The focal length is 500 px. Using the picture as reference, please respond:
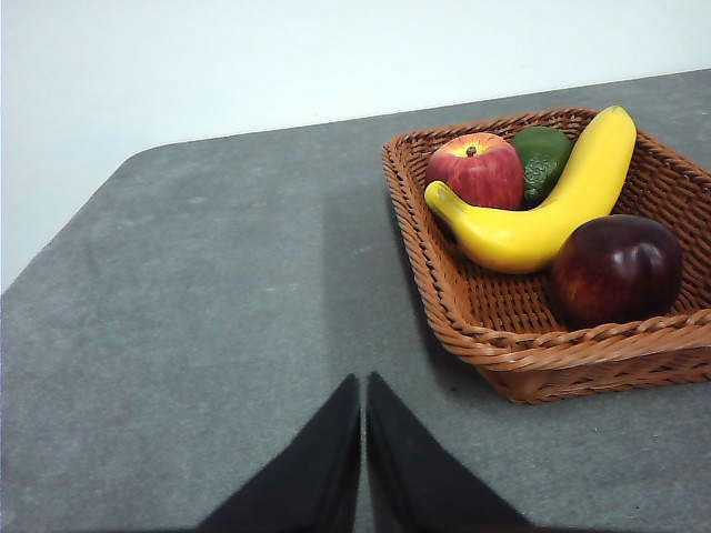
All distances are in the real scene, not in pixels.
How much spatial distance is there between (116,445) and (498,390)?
20.0 cm

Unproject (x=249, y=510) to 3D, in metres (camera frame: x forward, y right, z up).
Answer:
(0.071, -0.016, -0.034)

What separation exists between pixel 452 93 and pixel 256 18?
273 millimetres

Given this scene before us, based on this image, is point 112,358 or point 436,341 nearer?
point 436,341

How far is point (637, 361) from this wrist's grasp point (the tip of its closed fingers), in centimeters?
15.8

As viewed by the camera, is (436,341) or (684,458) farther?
(436,341)

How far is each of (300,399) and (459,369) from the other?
0.294 ft

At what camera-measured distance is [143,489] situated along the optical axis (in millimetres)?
242

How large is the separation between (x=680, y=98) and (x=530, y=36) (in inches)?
7.84

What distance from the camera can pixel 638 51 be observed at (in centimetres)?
68.7

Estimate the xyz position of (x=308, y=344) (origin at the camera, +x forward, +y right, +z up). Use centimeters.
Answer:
(31.5, -3.5, -4.9)

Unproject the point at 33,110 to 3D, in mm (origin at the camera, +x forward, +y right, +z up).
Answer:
(657, -429, 204)

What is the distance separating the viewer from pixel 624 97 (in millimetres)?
642

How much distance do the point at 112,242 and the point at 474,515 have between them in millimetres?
471

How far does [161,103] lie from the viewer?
0.667 metres

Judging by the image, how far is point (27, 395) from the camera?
0.307m

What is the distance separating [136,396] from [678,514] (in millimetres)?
275

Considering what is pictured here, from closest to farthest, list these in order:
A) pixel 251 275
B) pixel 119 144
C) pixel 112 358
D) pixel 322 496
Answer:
pixel 322 496, pixel 112 358, pixel 251 275, pixel 119 144

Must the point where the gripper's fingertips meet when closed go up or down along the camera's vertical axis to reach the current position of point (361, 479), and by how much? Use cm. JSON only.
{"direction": "down", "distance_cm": 6.8}

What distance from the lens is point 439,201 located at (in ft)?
0.991

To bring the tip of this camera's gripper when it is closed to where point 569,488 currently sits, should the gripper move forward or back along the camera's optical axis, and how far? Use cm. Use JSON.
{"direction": "forward", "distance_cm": 9.4}

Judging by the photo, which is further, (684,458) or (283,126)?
(283,126)

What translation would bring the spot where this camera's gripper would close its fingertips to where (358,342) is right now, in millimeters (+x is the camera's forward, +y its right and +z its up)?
(189, -4, -17)

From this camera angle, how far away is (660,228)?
0.841 feet

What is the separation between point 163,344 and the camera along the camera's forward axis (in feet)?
1.093

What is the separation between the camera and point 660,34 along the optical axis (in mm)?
678

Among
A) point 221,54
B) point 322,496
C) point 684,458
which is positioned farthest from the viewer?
point 221,54
